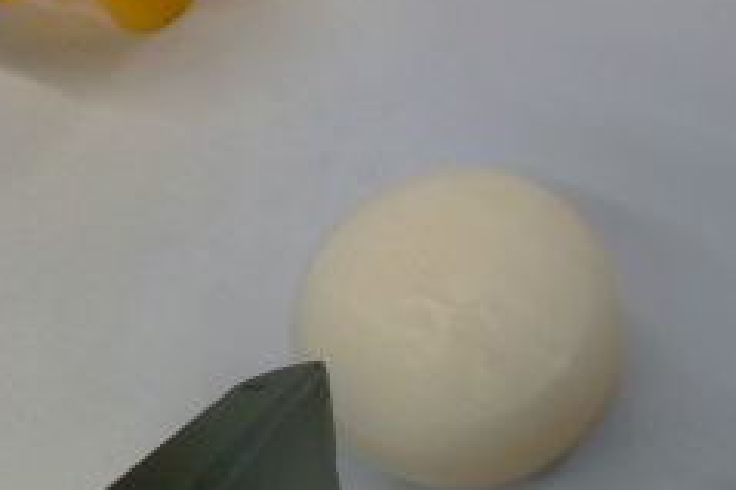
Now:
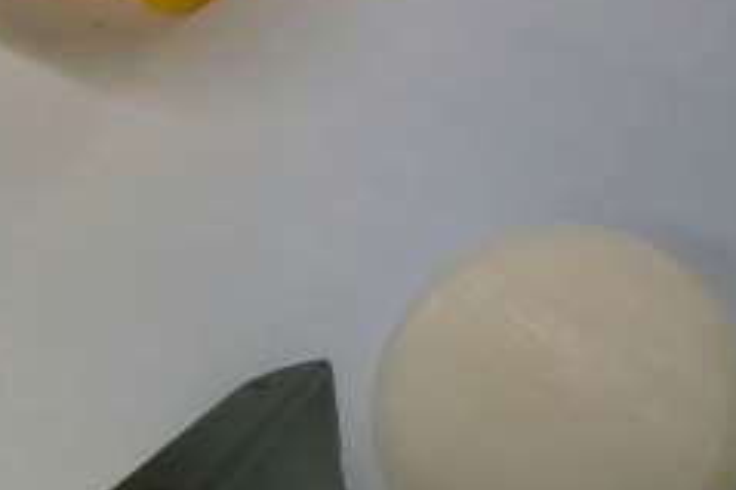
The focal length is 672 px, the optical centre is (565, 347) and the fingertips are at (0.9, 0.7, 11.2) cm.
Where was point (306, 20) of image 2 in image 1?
[262, 32]
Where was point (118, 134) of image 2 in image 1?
[88, 131]
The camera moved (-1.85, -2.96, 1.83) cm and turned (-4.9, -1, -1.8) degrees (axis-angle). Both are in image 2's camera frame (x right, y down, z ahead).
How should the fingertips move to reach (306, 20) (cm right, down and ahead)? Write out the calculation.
Match in image 1: (262, 32)
Lens distortion: small
Corrected for the turn = (262, 32) rotated by (4.9, 1, 1.8) degrees = (274, -48)
Parallax in y = -48 - 20 = -68 px
Pixels from centre = -48 - 347 = -395 px
Depth = (focal length * move down - pixels from centre * move ahead) / parallax = (672 * (-2.96) - (-395) * 1.83) / (-68) = (-1989.12 - (-722.85)) / (-68) = -1266.27 / (-68) = 18.6 cm
Right of the camera = (x - centre x) * depth / focal length = (306 - 565) * 18.6 / 672 = -7.2 cm
Down from the camera = (y - centre y) * depth / focal length = (20 - 347) * 18.6 / 672 = -9.1 cm
Offset = (right, down, depth) - fingertips = (-7.2, -9.1, 18.6) - (0.9, 0.7, 11.2) = (-8.1, -9.8, 7.4) cm
Between the fingers? no
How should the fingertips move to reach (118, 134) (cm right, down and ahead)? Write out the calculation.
Match in image 1: (88, 131)
Lens distortion: small
Corrected for the turn = (88, 131) rotated by (4.9, 1, 1.8) degrees = (98, 54)
Parallax in y = 54 - 134 = -80 px
Pixels from centre = 54 - 347 = -293 px
Depth = (focal length * move down - pixels from centre * move ahead) / parallax = (672 * (-2.96) - (-293) * 1.83) / (-80) = (-1989.12 - (-536.19)) / (-80) = -1452.93 / (-80) = 18.2 cm
Right of the camera ~ -12.3 cm
Down from the camera ~ -5.8 cm
Offset = (right, down, depth) - fingertips = (-12.3, -5.8, 18.2) - (0.9, 0.7, 11.2) = (-13.2, -6.5, 7.0) cm
Between the fingers? no
